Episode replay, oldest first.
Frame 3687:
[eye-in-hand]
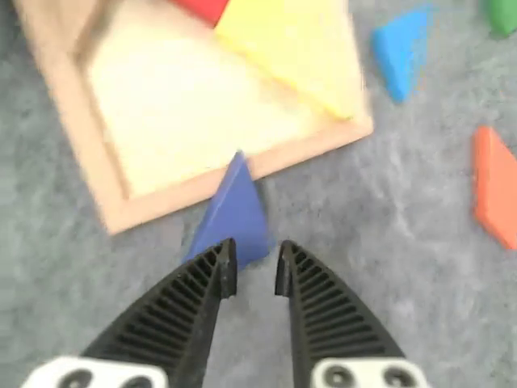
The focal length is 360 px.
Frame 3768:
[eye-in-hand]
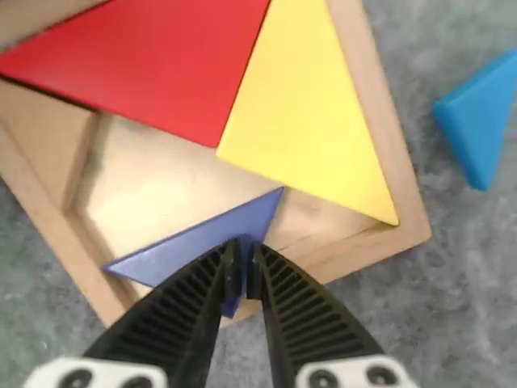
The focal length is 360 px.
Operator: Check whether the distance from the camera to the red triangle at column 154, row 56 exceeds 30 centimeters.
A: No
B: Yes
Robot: A
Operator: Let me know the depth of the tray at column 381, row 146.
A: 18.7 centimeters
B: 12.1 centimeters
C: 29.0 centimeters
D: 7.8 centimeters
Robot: B
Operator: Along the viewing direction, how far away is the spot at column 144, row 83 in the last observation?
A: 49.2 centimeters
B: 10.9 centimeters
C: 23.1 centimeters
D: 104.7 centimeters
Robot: B
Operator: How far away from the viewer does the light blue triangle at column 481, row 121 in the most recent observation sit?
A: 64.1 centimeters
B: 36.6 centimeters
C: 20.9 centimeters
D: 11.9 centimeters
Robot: D
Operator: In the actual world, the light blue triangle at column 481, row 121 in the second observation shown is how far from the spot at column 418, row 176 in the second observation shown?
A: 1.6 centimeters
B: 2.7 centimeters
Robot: B
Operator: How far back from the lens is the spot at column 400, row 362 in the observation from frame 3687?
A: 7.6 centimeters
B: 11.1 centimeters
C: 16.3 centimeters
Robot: A
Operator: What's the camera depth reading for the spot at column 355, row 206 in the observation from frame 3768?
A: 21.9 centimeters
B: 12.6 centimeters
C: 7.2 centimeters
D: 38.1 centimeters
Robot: B
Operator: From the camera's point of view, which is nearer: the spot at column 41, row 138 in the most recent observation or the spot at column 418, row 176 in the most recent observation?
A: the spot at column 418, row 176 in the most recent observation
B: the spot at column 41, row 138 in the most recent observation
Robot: B
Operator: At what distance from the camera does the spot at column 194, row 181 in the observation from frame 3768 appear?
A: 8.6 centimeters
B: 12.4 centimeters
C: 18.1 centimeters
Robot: B
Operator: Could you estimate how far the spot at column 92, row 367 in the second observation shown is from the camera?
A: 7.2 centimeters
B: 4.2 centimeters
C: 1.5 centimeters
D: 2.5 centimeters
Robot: A
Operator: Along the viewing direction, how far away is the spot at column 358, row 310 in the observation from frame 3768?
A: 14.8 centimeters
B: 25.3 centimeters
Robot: A
